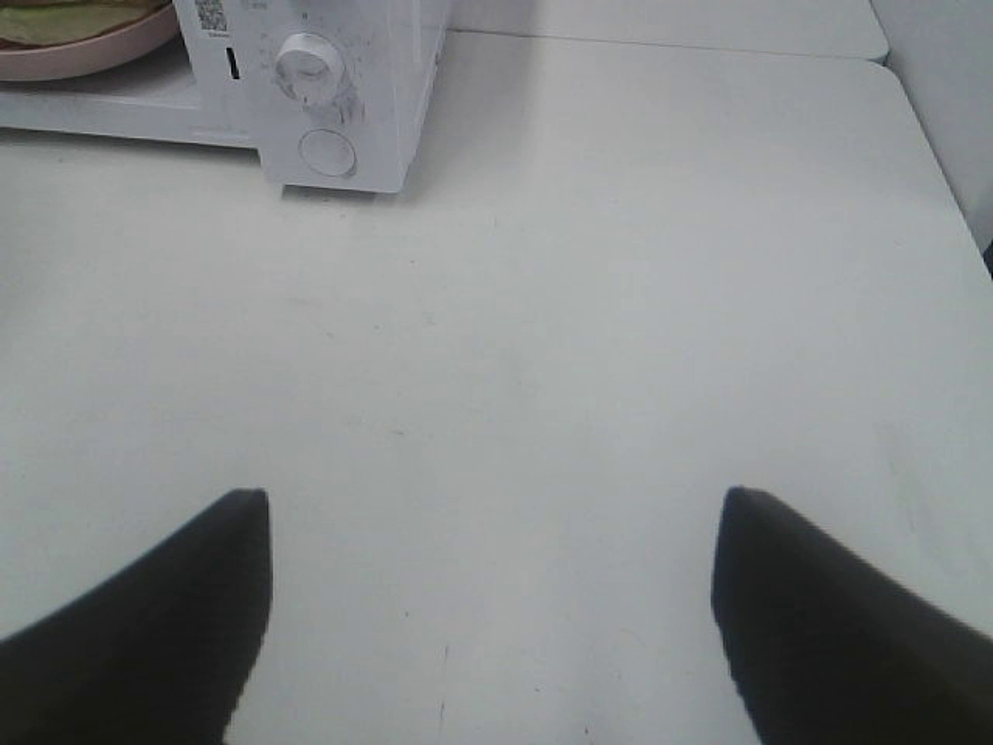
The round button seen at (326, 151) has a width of 4cm.
